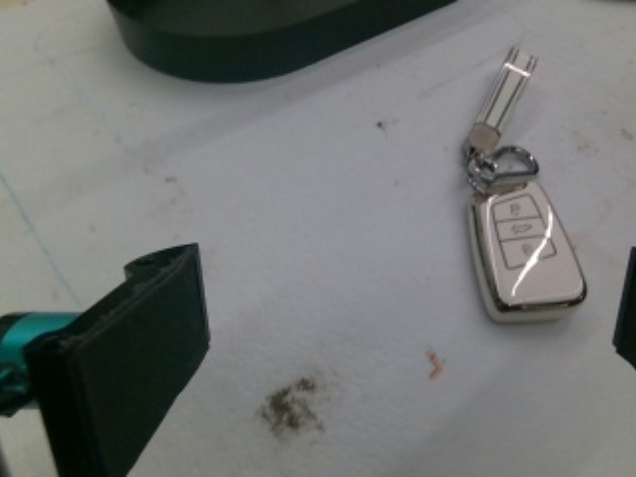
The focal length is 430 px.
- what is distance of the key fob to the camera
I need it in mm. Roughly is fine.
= 175
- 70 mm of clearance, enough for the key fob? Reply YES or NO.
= YES
